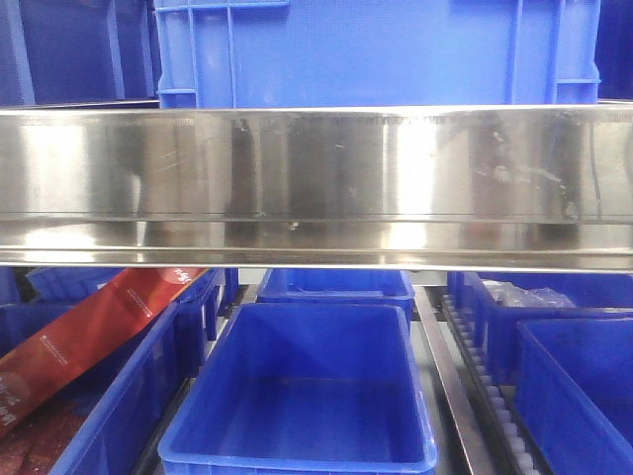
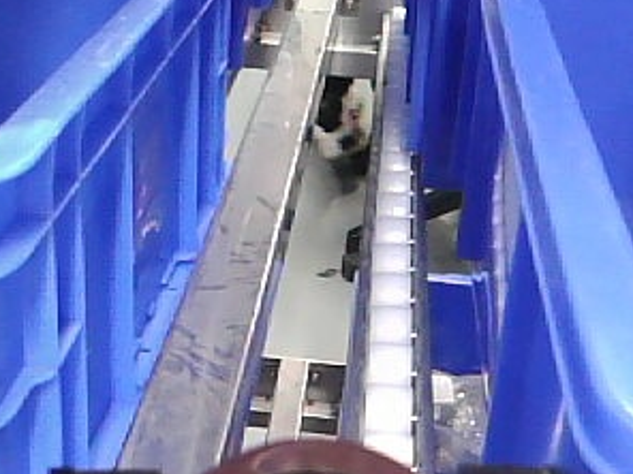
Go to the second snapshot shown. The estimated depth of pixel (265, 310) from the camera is 50.1 cm.
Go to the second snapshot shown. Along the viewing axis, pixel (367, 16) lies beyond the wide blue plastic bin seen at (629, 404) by 96.3 cm.
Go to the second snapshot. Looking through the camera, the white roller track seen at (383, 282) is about 57.8 cm away.
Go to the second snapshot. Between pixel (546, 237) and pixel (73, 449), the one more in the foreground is pixel (546, 237).
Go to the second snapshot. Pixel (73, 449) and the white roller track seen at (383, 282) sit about 25.7 cm from each other.
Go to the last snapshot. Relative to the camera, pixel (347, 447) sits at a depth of 9.9 cm.
